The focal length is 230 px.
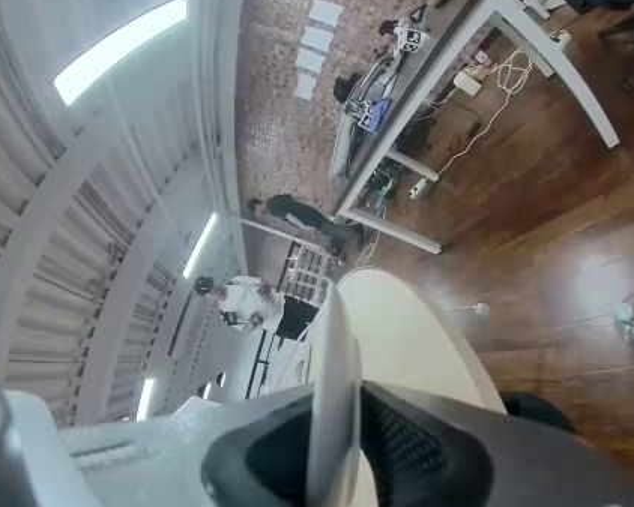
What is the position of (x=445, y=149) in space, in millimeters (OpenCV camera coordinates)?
(1030, -890, 1630)

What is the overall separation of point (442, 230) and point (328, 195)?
2759 millimetres

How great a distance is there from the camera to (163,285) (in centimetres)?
370.1

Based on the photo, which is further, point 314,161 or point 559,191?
point 314,161

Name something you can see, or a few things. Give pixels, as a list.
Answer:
- plate (334,377)

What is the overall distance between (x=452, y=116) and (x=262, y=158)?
2.825 meters

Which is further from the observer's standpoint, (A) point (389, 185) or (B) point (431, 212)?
(A) point (389, 185)

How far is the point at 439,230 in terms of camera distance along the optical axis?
140.0cm

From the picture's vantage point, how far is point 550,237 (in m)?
0.601

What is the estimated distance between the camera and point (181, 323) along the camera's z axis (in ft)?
13.666

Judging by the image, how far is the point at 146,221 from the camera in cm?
274.5

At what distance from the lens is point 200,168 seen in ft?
10.689

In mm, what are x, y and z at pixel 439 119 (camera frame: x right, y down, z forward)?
(1148, -1352, 1883)

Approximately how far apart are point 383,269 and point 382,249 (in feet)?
0.897

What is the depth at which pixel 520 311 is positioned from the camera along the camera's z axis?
25.43 inches

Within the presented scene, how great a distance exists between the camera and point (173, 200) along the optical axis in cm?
296.4

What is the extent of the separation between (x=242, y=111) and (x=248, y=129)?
0.293 metres

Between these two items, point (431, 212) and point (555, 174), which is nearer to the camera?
point (555, 174)
